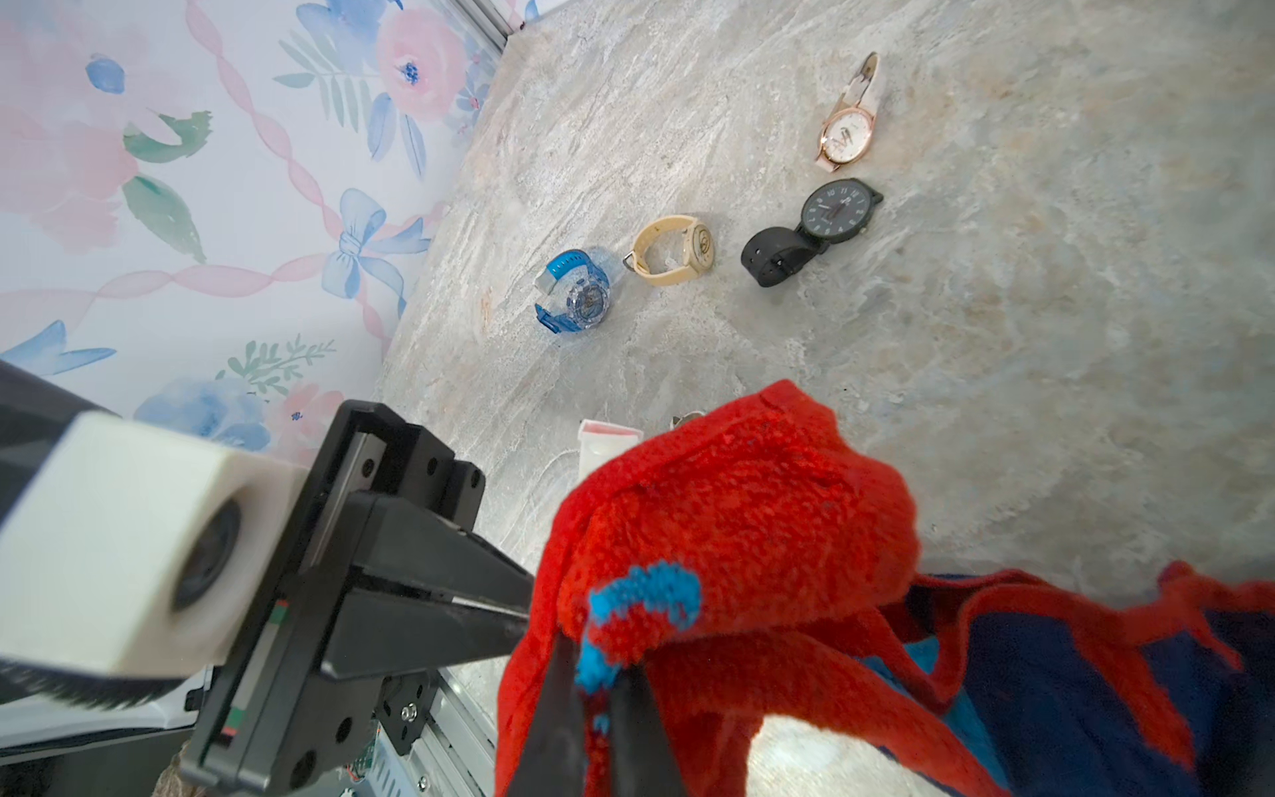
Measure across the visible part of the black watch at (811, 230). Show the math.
True size: about 8.6 cm
Edges: (751, 274), (870, 188)
Apparent size = sqrt((870 - 751)^2 + (274 - 188)^2) = 147 px
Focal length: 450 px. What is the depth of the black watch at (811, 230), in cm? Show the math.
Distance = focal length * true size / apparent size = 450 * 8.6 / 147 = 26.3 cm
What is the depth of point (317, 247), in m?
0.612
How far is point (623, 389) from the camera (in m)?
0.355
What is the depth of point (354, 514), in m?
0.129
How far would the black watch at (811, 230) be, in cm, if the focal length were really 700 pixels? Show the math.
Distance = focal length * true size / apparent size = 700 * 8.6 / 147 = 41.0 cm
